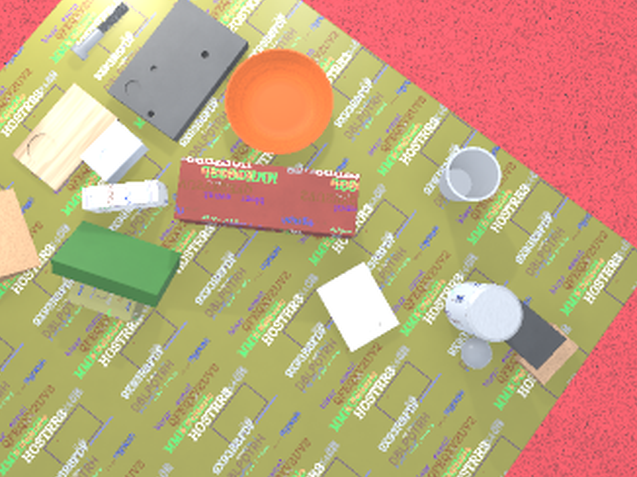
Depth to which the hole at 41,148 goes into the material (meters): 0.004
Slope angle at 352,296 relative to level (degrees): 0
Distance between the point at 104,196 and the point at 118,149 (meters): 0.070
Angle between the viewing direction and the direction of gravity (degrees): 3
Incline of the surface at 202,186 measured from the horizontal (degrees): 0
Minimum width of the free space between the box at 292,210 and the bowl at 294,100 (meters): 0.025
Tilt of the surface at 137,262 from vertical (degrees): 45
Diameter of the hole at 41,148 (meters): 0.041
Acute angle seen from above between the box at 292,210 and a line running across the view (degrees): 6
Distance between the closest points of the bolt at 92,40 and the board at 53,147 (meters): 0.034
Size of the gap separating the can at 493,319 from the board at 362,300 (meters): 0.066
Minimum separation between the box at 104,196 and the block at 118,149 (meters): 0.009
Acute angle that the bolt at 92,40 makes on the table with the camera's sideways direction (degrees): 48
